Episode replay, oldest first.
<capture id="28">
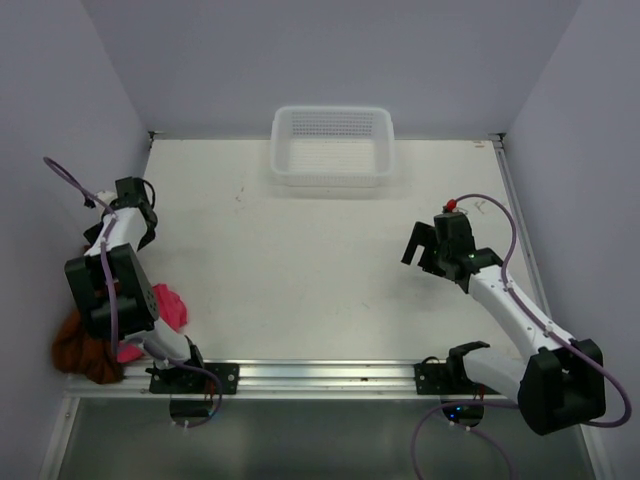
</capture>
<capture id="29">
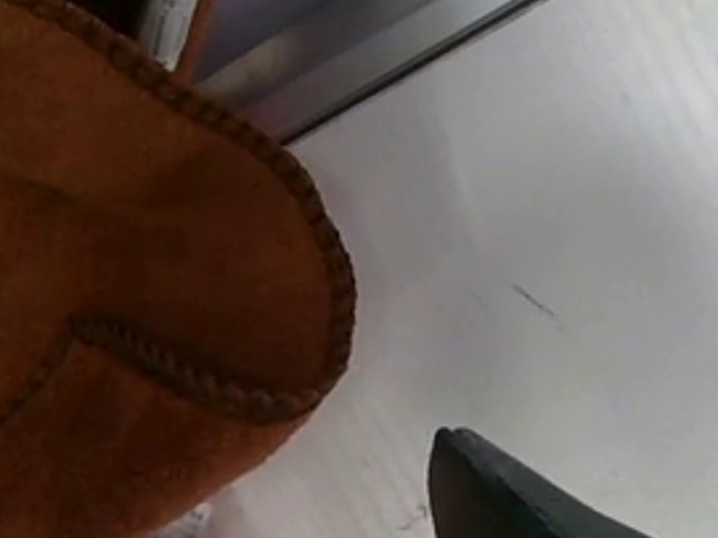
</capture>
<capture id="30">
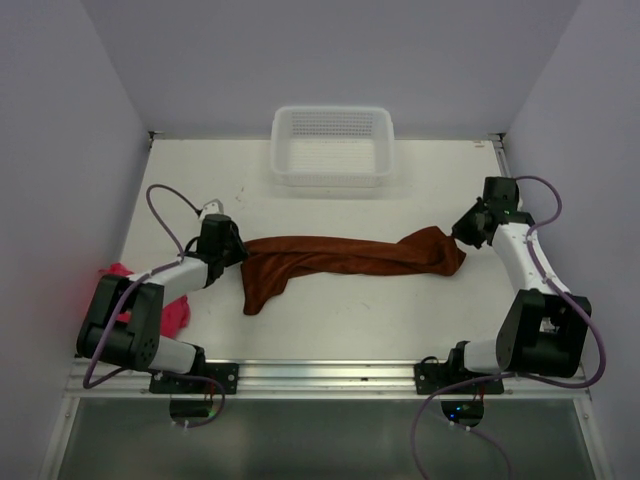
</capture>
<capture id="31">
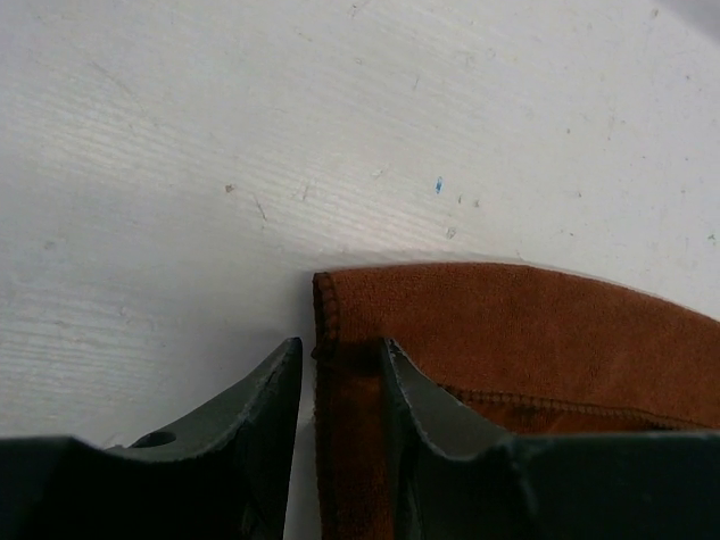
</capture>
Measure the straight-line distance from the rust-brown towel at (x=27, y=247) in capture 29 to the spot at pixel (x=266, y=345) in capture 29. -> 5.5 cm.
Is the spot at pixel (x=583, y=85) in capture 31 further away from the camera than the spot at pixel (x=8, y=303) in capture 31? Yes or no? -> Yes.
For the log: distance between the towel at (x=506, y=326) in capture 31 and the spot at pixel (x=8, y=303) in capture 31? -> 16.9 cm.
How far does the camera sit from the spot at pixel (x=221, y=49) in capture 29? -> 23.0 cm.
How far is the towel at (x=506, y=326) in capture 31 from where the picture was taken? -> 17.6 cm.
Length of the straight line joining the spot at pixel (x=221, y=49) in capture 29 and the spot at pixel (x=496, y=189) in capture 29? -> 6.9 cm.
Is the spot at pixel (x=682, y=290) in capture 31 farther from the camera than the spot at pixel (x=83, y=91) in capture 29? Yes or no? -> Yes.
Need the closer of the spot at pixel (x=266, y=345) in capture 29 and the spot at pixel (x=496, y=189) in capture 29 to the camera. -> The spot at pixel (x=266, y=345) in capture 29.
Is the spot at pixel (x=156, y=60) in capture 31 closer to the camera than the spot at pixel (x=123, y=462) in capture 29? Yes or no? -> Yes.
